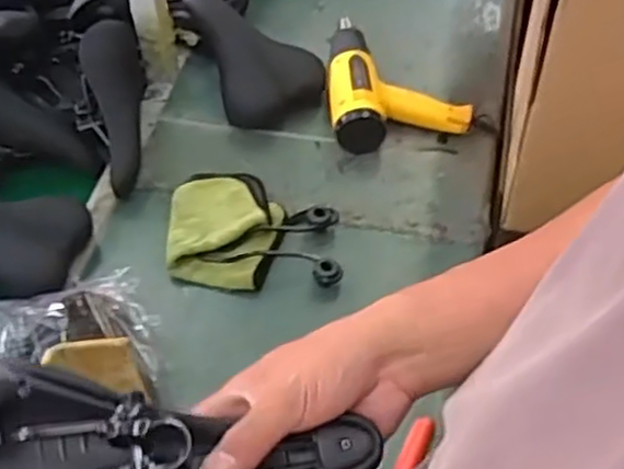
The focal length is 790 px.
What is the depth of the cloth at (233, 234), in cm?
104.4
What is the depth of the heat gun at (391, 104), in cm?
116.7
